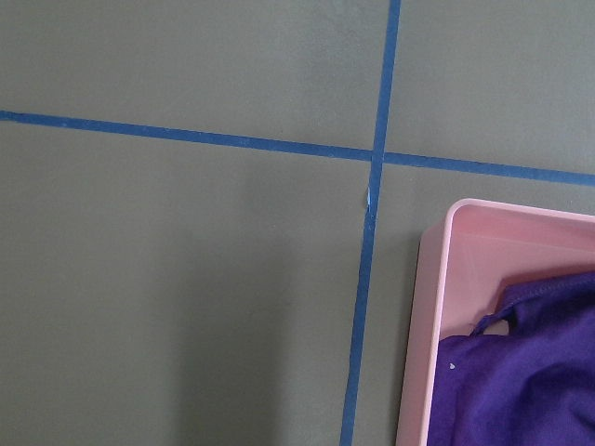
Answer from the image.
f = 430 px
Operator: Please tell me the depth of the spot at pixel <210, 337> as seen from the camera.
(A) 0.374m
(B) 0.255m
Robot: A
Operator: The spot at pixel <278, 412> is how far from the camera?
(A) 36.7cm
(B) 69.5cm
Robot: A
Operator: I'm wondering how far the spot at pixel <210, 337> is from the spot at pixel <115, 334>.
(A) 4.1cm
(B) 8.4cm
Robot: B
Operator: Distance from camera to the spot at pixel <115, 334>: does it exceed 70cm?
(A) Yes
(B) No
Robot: B
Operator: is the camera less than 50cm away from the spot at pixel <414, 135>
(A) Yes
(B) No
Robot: A
